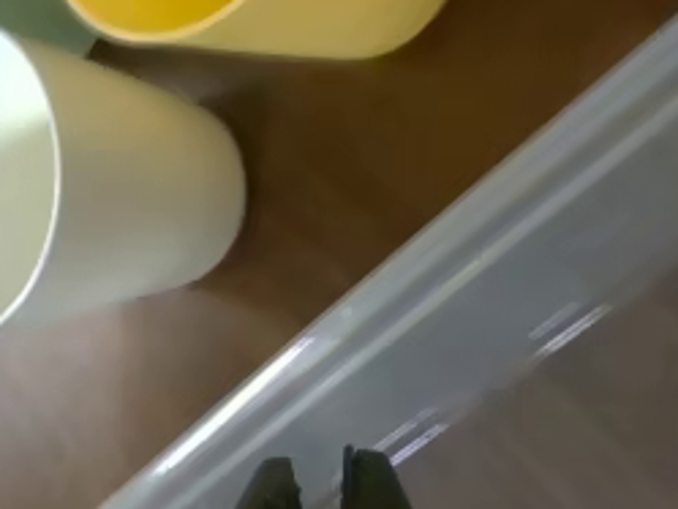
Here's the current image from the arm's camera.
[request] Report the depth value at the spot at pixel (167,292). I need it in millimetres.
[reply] around 281 mm
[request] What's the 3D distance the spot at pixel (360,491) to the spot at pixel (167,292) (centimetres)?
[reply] around 20.7 cm
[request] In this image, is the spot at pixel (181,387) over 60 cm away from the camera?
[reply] no
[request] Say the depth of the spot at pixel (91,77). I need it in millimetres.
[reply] around 212 mm
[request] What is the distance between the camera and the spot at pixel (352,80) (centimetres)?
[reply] around 24.6 cm
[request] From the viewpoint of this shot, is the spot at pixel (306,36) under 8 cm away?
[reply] no
